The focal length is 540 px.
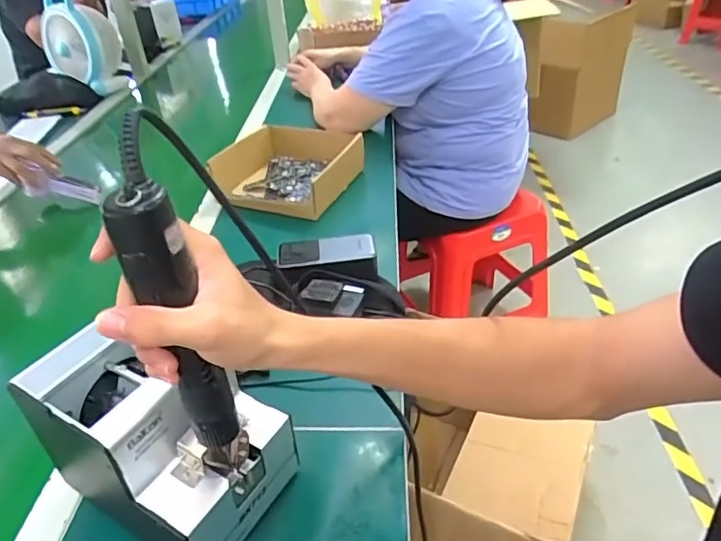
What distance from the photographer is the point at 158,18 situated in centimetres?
220.2

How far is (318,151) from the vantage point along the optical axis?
1.13 m

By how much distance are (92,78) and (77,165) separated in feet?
0.95

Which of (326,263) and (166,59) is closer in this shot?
(326,263)

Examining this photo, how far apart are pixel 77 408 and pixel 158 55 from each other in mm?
2010

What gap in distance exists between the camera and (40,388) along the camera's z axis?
41.4 cm

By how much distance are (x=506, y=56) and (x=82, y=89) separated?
4.144ft

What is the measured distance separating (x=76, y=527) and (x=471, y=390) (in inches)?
14.36

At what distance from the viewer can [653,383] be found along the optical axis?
374 mm

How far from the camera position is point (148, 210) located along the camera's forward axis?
0.954ft

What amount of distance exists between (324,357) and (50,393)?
22.2 centimetres

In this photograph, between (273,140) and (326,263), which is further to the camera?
(273,140)

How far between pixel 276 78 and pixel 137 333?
5.133 ft

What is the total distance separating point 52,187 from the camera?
102.9 cm

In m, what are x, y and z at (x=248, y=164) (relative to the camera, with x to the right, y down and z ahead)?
(-0.233, -0.220, 1.118)

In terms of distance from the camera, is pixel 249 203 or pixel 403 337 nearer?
pixel 403 337

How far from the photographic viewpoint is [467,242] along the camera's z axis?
147.9 cm

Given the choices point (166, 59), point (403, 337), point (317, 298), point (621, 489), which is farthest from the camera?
point (166, 59)

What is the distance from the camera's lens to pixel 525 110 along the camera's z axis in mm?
1312

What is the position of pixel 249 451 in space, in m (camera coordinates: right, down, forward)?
(-0.090, 0.147, 0.438)

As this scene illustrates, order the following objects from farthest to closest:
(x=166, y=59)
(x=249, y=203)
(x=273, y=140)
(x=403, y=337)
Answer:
1. (x=166, y=59)
2. (x=273, y=140)
3. (x=249, y=203)
4. (x=403, y=337)

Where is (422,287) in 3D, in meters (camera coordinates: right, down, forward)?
(0.226, 0.062, 1.983)

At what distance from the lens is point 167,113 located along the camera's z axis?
2.40m
